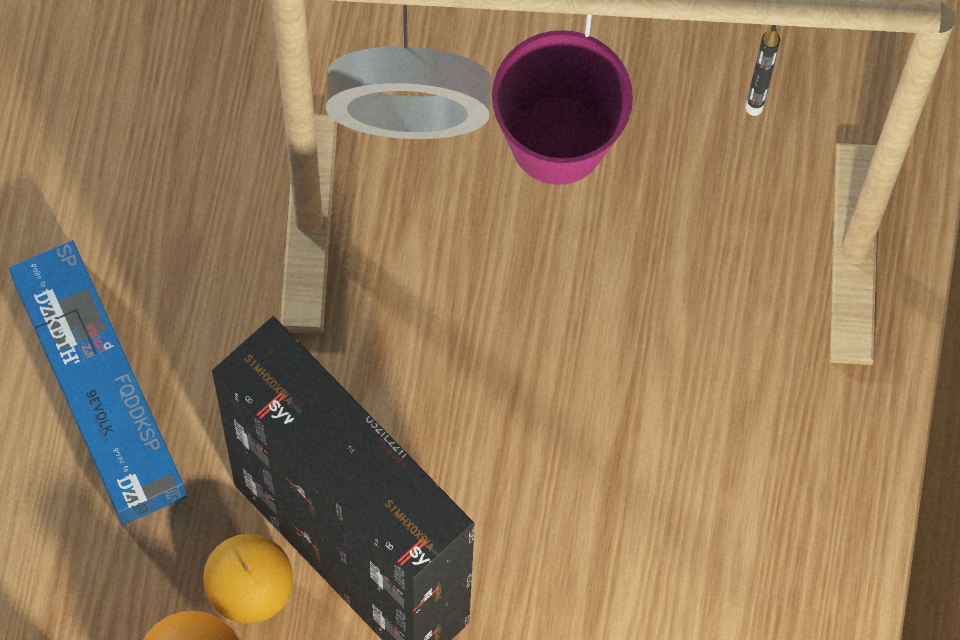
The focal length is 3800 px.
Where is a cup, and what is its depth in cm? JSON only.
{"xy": [561, 104], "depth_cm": 236.5}
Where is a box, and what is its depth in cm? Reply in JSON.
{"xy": [344, 490], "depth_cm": 233.0}
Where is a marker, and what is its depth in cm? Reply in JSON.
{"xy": [763, 72], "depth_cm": 232.8}
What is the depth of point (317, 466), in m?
2.334
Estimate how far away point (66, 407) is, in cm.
264.8
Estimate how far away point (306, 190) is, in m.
2.582
